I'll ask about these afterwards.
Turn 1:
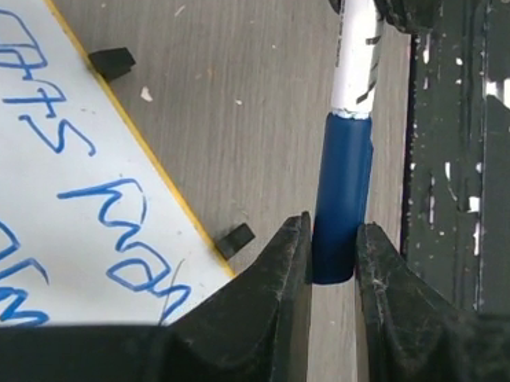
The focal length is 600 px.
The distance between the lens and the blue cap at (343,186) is 13.8cm.
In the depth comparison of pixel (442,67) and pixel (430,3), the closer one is pixel (430,3).
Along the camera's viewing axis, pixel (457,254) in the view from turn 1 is 44.1cm out.
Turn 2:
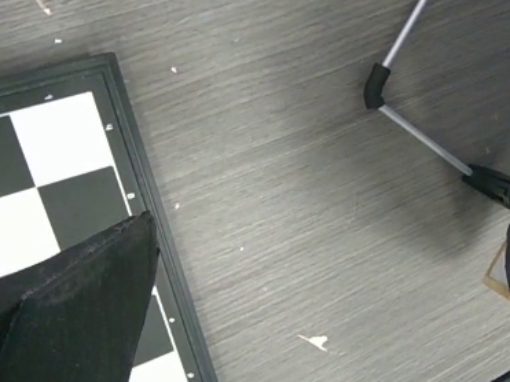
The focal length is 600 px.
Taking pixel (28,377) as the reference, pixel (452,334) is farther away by 31.4cm.
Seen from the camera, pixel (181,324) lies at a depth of 32.9cm.
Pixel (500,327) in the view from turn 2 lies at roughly 42.0cm from the camera.
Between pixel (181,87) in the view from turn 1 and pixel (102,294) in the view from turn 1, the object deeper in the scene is pixel (181,87) in the view from turn 1.
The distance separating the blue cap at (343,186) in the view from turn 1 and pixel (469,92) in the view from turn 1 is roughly 35.9cm.
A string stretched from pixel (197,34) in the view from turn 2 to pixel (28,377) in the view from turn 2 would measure 24.3cm.
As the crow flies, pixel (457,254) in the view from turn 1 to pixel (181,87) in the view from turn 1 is 23.8cm.
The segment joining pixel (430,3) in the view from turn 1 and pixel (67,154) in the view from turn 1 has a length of 25.4cm.
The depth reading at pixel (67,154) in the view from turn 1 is 33.7cm.
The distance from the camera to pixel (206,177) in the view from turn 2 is 33.2cm.
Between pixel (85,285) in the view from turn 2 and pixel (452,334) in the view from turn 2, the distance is 35.0cm.
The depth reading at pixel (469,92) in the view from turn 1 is 45.4cm.
